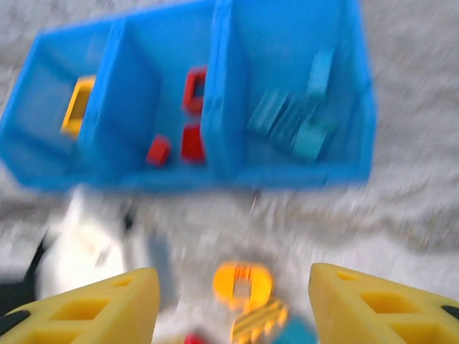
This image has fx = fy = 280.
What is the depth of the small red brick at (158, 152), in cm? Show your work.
True size ≈ 4.1 cm
Edges: (153, 164), (166, 138)
Size in the image = sqrt((166 - 153)^2 + (164 - 138)^2) = 29 px
Depth = focal length * true size / size in the image = 280 * 4.1 / 29 = 39.6 cm
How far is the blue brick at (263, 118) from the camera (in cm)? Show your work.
True size ≈ 6.9 cm
Edges: (255, 133), (280, 91)
Size in the image = sqrt((280 - 255)^2 + (133 - 91)^2) = 49 px
Depth = focal length * true size / size in the image = 280 * 6.9 / 49 = 39.4 cm
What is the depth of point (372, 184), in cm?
32.6
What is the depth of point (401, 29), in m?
0.39
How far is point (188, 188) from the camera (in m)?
0.35
